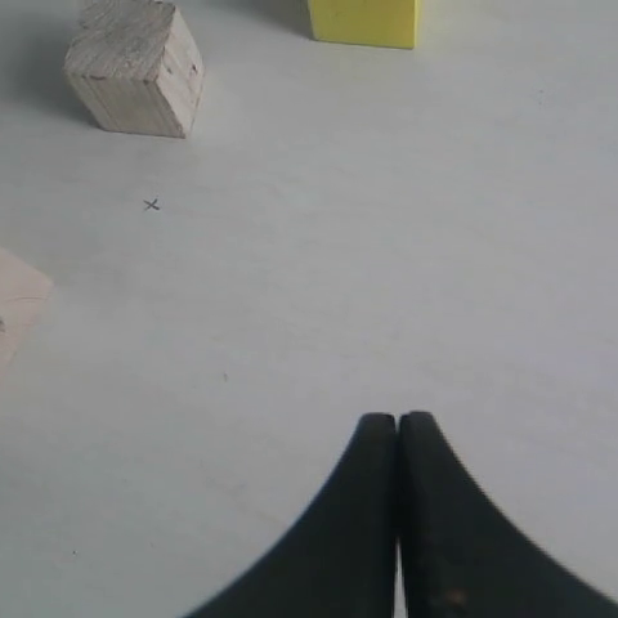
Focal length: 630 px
In the camera view, is neither 'the gripper is left of the pale wooden block at pixel (x=14, y=290)' nor 'the pale wooden block at pixel (x=14, y=290) is right of the gripper' false? No.
Which is horizontally closer to the right edge of the image, the pale wooden block at pixel (x=14, y=290) or the smallest pale cube at pixel (x=135, y=70)? The smallest pale cube.
If the photo were a map with north at the top, would the pale wooden block at pixel (x=14, y=290) be north of the bright yellow cube at pixel (x=358, y=22)? No.
Suppose two grippers wait at opposite side edges of the image. Which one, right or left, has the longer reach to the smallest pale cube at pixel (x=135, y=70)? Right.
